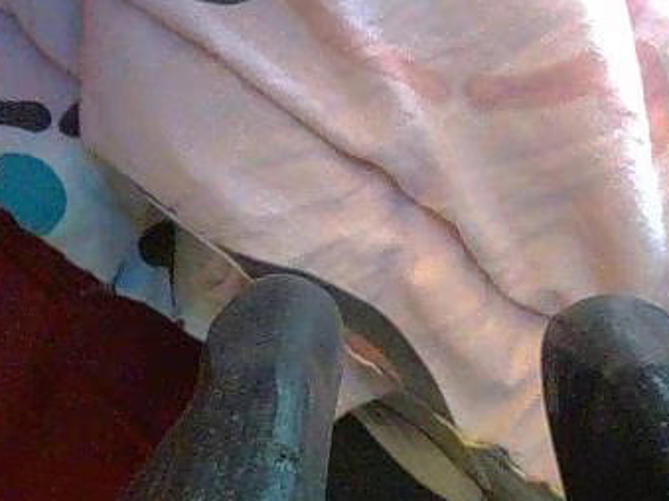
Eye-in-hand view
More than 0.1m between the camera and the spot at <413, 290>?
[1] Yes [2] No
[1] Yes
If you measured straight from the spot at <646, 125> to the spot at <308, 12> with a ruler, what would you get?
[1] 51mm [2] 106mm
[2] 106mm
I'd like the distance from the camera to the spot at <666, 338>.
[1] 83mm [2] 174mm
[1] 83mm
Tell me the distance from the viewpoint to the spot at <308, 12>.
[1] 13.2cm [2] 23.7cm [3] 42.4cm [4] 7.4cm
[2] 23.7cm
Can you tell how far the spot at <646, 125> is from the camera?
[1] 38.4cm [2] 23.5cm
[2] 23.5cm
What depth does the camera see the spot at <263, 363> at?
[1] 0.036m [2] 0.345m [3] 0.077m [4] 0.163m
[3] 0.077m
